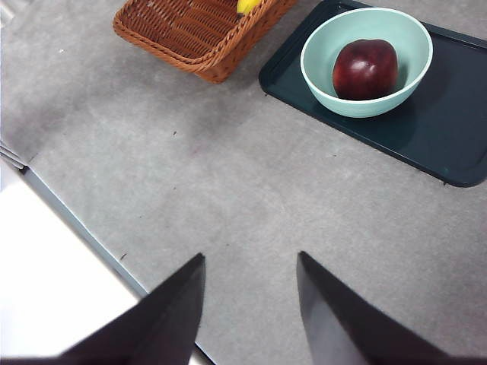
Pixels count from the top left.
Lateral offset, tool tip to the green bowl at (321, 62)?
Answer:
3 in to the right.
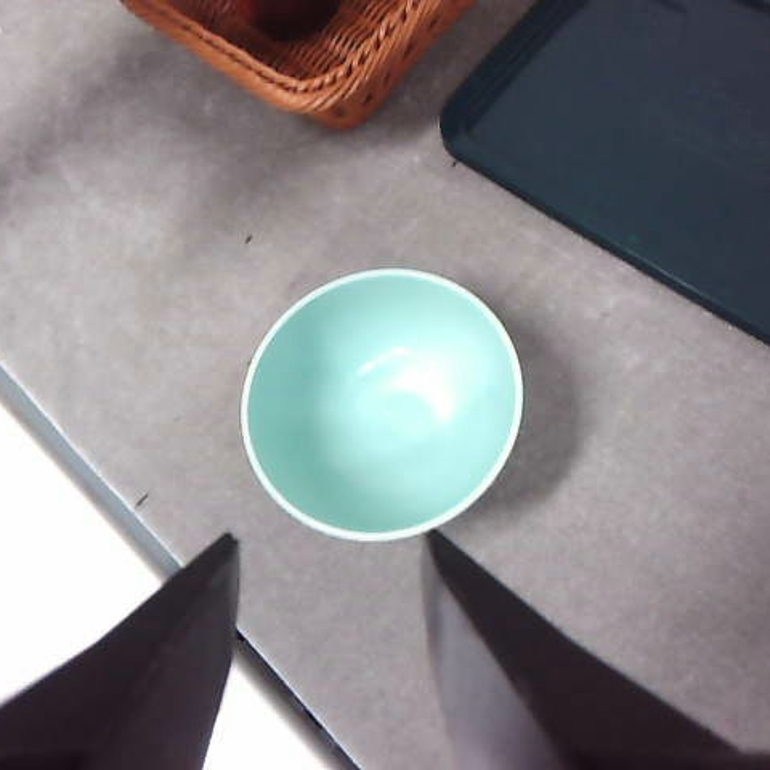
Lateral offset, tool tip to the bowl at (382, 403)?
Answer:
1 in to the right.
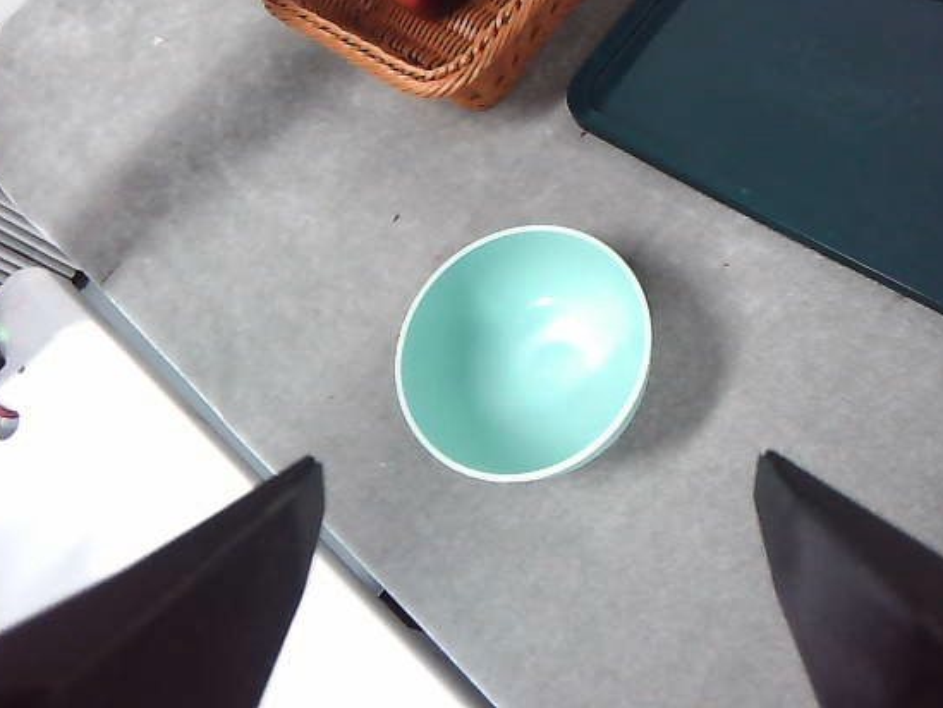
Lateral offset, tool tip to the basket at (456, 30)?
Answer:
2 in to the left.
